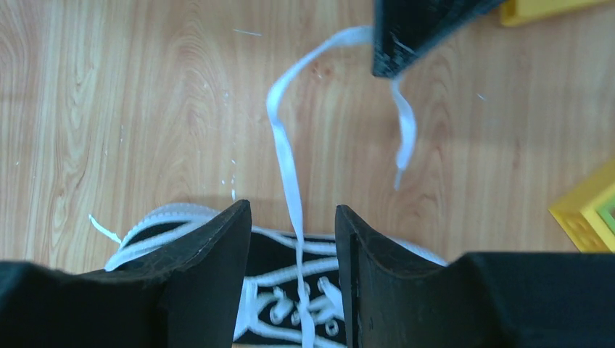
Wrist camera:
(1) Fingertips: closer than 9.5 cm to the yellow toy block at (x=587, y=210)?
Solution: no
